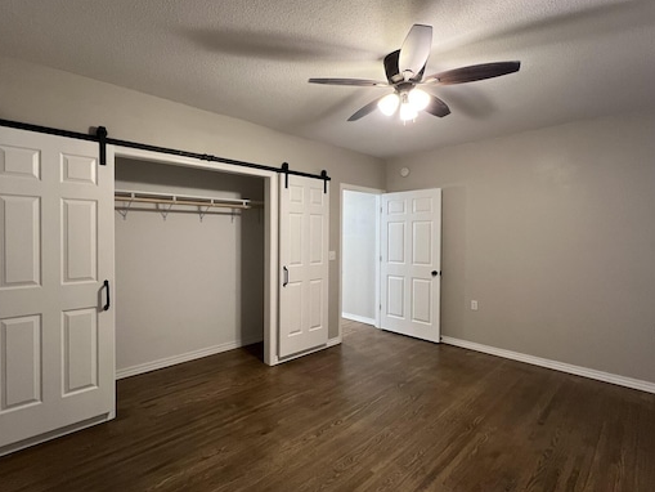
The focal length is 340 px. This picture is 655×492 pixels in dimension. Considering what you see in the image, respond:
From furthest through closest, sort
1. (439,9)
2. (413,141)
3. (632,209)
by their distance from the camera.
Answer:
(413,141), (632,209), (439,9)

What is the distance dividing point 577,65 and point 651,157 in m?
1.61

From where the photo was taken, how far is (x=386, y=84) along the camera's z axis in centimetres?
218

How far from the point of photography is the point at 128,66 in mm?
2287

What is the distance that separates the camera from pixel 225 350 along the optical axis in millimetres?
4096

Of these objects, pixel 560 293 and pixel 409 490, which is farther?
pixel 560 293

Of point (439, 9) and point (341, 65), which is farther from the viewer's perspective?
point (341, 65)

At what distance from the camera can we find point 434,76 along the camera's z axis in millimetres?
1992

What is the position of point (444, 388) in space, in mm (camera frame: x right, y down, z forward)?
(1087, 1333, 3263)

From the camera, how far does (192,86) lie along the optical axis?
103 inches

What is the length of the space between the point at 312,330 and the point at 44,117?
10.5 feet

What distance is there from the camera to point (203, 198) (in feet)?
12.0

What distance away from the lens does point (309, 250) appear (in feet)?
13.1

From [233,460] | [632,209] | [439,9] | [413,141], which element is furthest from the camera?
[413,141]

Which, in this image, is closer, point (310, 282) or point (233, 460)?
point (233, 460)

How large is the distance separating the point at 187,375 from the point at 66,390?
118 centimetres

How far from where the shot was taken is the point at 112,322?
8.27ft

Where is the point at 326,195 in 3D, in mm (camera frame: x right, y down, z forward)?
(-31, -637, 4184)

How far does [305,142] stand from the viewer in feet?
13.2

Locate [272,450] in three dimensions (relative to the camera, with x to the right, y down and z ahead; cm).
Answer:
(-38, 136, 227)

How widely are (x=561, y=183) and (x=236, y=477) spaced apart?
13.3 feet

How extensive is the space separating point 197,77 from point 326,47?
1042 millimetres

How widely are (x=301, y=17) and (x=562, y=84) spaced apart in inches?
84.9
